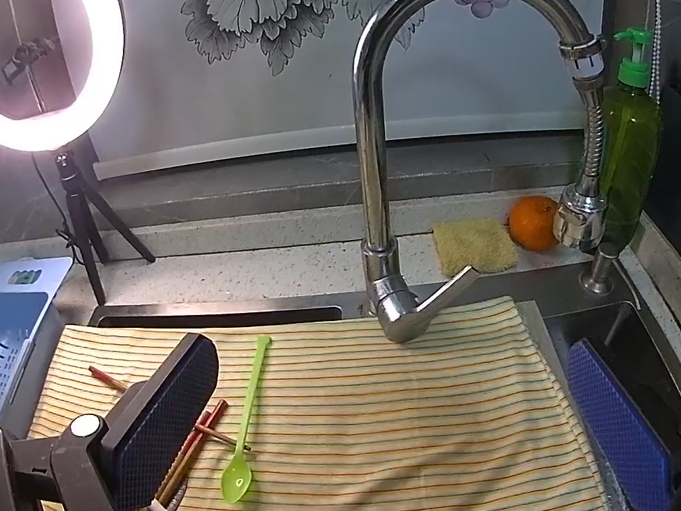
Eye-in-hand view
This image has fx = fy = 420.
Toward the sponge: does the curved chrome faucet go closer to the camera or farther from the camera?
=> Farther
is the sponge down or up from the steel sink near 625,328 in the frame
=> Up
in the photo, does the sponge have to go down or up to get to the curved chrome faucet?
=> Up
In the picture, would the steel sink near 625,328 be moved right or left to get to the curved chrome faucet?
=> Left
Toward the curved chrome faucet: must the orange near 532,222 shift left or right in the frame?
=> Left
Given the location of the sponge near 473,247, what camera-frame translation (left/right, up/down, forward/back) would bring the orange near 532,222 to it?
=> Left by 7.1 cm, then down by 3.0 cm, then forward by 0.5 cm
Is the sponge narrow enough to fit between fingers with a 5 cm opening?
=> No
